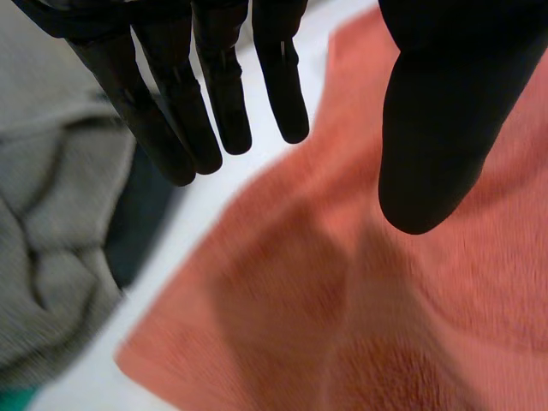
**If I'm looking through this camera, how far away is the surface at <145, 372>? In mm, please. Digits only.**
225

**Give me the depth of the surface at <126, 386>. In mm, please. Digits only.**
232

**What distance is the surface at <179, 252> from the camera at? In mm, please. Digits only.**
284

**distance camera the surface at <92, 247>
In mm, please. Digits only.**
283

